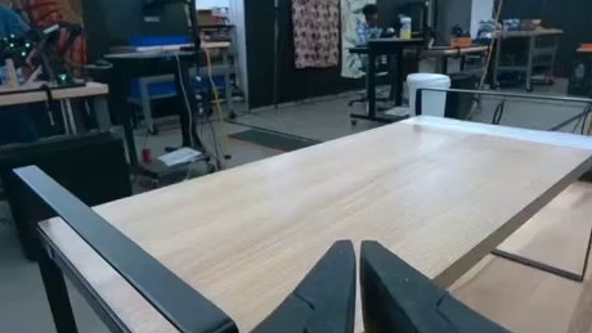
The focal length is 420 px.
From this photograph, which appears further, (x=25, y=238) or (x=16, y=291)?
(x=25, y=238)

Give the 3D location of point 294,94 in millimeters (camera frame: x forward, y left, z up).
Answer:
(5931, 17, 1007)

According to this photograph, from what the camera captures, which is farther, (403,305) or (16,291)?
(16,291)

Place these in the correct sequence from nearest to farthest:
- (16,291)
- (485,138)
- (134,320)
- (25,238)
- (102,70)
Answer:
(134,320) < (485,138) < (16,291) < (25,238) < (102,70)

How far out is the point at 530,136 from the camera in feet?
1.229

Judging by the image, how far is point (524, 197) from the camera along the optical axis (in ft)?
0.807

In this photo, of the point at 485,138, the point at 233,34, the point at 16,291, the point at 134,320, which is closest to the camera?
the point at 134,320

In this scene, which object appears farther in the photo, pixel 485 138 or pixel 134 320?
pixel 485 138

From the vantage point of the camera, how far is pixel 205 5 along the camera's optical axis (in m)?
5.121

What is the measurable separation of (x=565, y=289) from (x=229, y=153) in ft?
11.928

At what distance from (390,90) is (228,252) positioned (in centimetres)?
499.2

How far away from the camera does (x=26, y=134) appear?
2548 mm

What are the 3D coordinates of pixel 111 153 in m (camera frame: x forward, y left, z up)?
(2.363, 1.017, 0.069)

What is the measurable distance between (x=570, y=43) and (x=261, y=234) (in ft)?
18.393

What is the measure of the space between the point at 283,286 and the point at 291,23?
580.7 centimetres

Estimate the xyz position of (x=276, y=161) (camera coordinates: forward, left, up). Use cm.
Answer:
(34.7, 1.6, 0.4)

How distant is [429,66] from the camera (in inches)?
195.00

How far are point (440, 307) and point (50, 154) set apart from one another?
248.8cm

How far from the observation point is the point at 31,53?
107.95 inches

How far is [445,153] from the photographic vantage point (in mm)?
341

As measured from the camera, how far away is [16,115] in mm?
2497

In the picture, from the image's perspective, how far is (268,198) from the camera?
0.881 feet

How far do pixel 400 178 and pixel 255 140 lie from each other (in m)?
4.021
